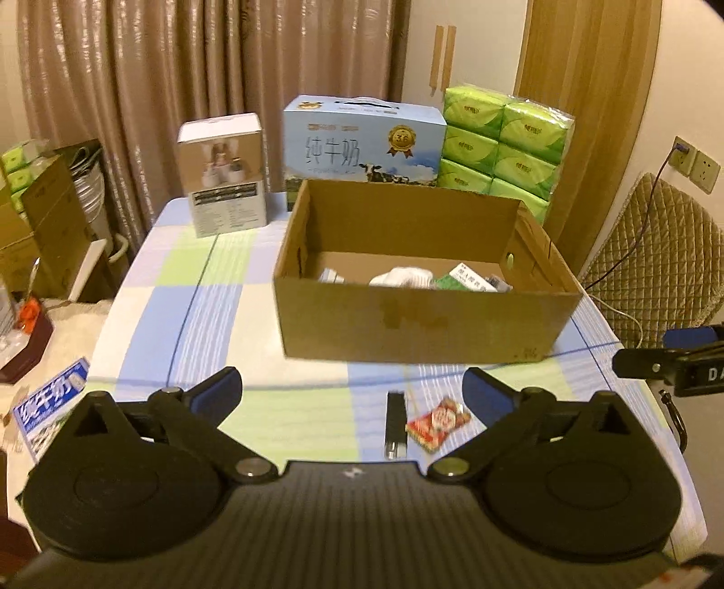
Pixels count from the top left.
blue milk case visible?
yep
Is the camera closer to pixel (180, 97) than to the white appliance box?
nope
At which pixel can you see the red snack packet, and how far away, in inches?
(437, 422), 12.9 inches
